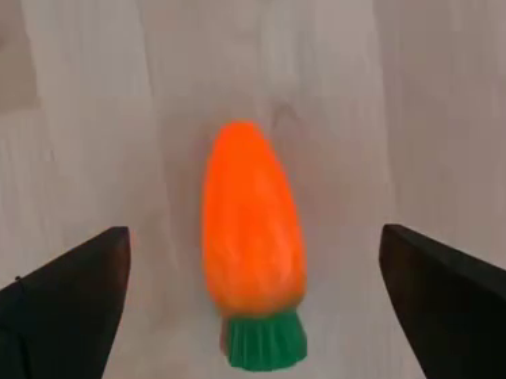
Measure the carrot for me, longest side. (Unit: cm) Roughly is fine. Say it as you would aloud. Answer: nine centimetres
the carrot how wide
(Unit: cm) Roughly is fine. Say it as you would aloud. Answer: four centimetres
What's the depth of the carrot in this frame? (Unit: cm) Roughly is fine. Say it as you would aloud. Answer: sixteen centimetres
